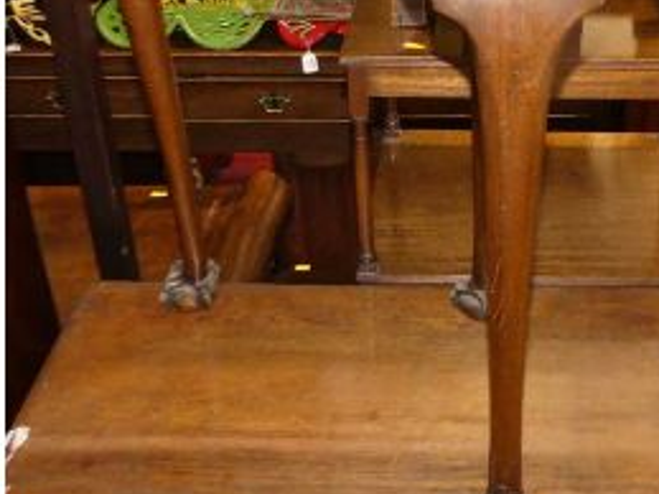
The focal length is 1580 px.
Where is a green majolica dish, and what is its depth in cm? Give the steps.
Location: (202, 8)
Endpoints: (95, 21), (276, 1)
Size in pixels = √((276 − 95)² + (21 − 1)²) = 182 px
True size ≈ 26.2 cm
Distance from the camera = focal length × true size ÷ size in pixels = 1580 × 26.2 ÷ 182 = 227.5 cm
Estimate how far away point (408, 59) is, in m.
1.84
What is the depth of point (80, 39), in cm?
181.4
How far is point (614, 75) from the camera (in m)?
1.81
